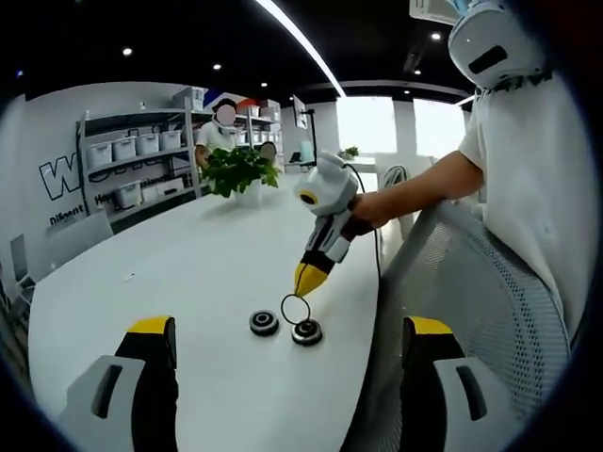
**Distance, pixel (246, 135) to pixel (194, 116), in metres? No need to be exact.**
Roughly 1.4 m in a straight line.

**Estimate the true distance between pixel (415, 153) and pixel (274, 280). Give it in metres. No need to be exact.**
I'd say 6.0 m.

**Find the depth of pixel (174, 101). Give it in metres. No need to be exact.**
Roughly 2.1 m.

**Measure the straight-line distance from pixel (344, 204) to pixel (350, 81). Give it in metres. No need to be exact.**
Estimated: 5.3 m.

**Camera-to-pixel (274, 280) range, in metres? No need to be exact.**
Pixel (274, 280) sits about 0.4 m away.

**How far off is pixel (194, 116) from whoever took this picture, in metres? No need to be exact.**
Somewhere near 2.3 m.

